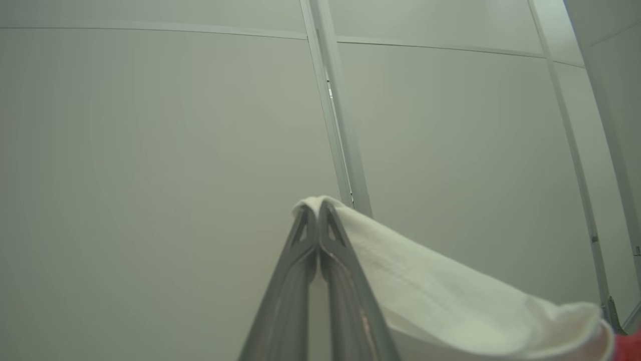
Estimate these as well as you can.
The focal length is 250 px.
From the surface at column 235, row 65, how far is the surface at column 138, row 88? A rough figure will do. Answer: approx 166mm
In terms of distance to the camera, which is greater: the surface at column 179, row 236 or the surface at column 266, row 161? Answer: Probably the surface at column 266, row 161.
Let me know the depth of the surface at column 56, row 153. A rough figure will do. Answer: The depth is 342mm.
